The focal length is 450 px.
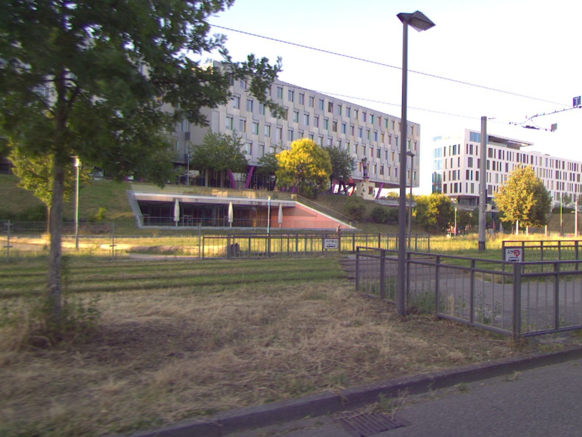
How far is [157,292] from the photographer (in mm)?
8244

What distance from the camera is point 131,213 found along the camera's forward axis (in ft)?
174

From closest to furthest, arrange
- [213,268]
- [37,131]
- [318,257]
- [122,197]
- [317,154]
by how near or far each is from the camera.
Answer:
[37,131]
[213,268]
[318,257]
[122,197]
[317,154]

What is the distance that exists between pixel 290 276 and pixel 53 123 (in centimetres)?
586

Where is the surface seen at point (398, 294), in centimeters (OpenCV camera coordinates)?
(160, 108, 658)

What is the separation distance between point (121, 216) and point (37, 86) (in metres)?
48.8

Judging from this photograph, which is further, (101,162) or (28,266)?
(28,266)

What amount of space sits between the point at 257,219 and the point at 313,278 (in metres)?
62.2

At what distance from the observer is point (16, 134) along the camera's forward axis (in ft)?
19.4

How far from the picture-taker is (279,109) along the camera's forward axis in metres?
6.10

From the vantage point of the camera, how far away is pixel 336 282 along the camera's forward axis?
31.0 feet

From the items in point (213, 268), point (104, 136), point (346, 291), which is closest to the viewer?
point (104, 136)

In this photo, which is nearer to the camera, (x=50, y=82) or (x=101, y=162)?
(x=50, y=82)

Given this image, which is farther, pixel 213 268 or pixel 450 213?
pixel 450 213

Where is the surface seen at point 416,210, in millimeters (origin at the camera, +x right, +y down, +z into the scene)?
(20062, -1197, 70342)

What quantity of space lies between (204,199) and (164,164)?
5728 centimetres

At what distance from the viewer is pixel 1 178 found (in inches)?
2126

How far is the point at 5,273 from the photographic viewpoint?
10925 mm

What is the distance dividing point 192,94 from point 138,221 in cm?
4885

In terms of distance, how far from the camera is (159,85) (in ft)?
18.5

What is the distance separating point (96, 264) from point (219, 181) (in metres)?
59.6

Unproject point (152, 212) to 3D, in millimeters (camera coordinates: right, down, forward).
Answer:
(-18041, -706, 63174)

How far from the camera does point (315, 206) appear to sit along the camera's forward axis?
67811 mm
